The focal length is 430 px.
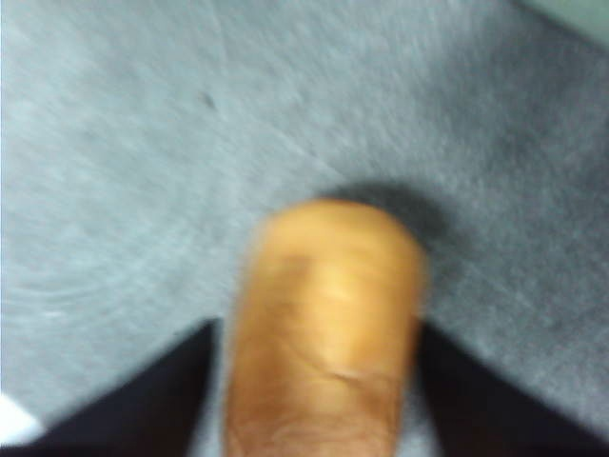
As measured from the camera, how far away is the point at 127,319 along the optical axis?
0.505 ft

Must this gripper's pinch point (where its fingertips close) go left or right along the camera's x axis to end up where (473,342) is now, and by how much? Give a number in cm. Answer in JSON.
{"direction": "right", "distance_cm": 4.9}

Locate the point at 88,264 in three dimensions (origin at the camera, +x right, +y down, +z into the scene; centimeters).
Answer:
(-8.0, 1.3, 15.5)

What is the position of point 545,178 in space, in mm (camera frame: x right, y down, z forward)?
(67, -14, 125)

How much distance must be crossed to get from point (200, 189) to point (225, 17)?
0.06 metres

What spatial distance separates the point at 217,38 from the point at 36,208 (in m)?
0.09

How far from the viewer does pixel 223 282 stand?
146 millimetres

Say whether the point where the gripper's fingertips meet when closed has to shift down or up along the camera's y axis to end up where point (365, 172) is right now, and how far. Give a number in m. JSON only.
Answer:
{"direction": "up", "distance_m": 0.047}

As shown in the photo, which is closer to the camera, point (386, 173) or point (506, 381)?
point (506, 381)

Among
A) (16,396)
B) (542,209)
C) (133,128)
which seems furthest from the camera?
(16,396)

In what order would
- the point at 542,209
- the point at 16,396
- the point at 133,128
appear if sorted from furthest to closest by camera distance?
the point at 16,396 → the point at 133,128 → the point at 542,209

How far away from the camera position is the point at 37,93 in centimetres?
15.1

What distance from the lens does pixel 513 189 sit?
0.13m

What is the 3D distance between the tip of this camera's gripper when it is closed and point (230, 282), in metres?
0.04

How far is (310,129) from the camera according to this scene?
0.14m

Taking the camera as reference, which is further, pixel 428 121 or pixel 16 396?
pixel 16 396

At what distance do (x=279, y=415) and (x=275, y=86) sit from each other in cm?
9.6

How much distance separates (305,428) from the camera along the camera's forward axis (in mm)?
98

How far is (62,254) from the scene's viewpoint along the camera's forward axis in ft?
0.51

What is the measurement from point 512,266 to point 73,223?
14.8 cm

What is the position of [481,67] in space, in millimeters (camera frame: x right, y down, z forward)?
(49, -46, 125)

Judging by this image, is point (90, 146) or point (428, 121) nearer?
point (428, 121)

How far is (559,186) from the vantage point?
124 millimetres

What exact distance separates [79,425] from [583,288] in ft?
0.43

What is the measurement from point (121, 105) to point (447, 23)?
0.11 metres

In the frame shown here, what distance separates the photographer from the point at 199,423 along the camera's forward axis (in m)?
0.10

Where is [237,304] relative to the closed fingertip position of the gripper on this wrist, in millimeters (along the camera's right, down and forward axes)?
(-26, -3, 23)
